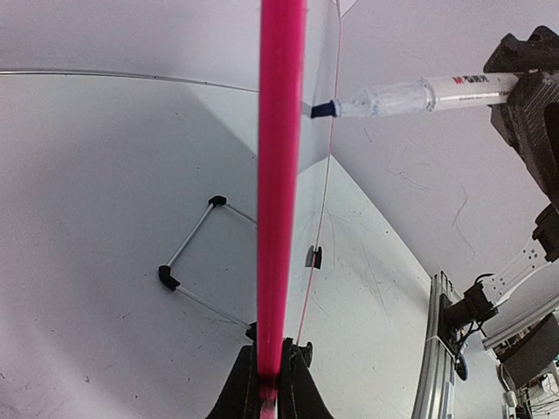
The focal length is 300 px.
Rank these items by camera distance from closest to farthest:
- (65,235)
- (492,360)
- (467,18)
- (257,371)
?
(257,371), (65,235), (467,18), (492,360)

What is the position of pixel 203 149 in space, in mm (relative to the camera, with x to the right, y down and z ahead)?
(-105, -82, 438)

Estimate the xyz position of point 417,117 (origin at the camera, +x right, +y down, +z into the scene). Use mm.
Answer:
(395, -235, 718)

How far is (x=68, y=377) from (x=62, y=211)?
0.147 m

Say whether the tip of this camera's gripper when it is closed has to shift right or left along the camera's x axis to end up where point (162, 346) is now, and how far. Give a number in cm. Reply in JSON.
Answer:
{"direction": "left", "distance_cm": 9.2}

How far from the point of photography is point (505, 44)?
0.232ft

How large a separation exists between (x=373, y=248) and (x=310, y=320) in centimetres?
31.2

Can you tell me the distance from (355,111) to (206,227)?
294mm

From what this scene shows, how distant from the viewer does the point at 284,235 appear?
53mm

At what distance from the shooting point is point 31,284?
172 mm

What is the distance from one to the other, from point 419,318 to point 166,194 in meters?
0.554

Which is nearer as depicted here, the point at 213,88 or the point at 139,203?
the point at 139,203

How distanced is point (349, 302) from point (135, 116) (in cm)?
42.0

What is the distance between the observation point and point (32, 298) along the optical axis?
16.6 centimetres

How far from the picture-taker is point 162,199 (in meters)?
0.322

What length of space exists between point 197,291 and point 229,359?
2.88 inches

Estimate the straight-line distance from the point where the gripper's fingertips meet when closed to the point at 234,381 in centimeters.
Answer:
2.5

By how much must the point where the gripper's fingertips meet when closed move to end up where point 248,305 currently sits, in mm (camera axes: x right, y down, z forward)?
(-26, 57, 212)

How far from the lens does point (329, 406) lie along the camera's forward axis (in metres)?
0.274

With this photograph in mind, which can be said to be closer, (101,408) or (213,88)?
(101,408)

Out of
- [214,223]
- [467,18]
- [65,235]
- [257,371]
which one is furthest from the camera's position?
[467,18]

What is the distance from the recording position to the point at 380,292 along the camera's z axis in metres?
0.509

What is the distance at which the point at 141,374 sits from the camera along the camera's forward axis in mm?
189

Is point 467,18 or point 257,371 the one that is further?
point 467,18

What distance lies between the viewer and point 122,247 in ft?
0.827

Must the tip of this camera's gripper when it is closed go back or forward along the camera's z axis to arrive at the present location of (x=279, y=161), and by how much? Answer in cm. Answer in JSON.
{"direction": "back", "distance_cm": 4.7}

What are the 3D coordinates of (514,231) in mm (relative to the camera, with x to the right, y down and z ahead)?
(662, 75, 622)
